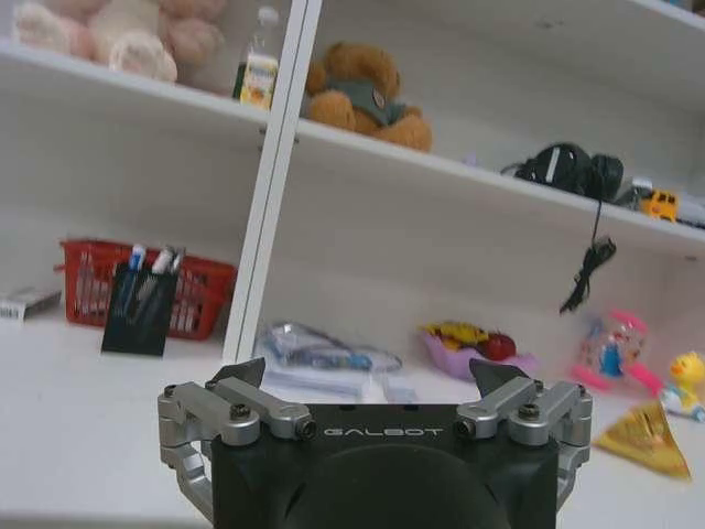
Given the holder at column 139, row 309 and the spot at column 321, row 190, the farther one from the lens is the spot at column 321, row 190.
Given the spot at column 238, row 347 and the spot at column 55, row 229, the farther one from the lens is the spot at column 55, row 229.
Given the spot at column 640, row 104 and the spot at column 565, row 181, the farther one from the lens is the spot at column 640, row 104.
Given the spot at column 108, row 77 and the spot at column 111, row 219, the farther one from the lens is the spot at column 111, row 219.
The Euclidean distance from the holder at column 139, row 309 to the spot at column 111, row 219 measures 12 in.
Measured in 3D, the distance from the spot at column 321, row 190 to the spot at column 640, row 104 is 30 in.
